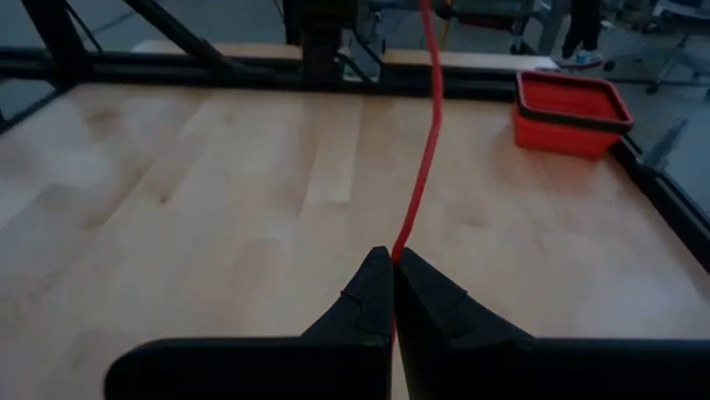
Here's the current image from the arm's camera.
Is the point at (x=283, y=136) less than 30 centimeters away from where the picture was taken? no
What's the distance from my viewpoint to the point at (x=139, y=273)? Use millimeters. approx. 277 millimeters
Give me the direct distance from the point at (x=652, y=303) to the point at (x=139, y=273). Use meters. approx. 0.393 meters
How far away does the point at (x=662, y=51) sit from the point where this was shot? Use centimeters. approx. 264.8 centimeters
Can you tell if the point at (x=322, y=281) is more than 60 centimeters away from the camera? no
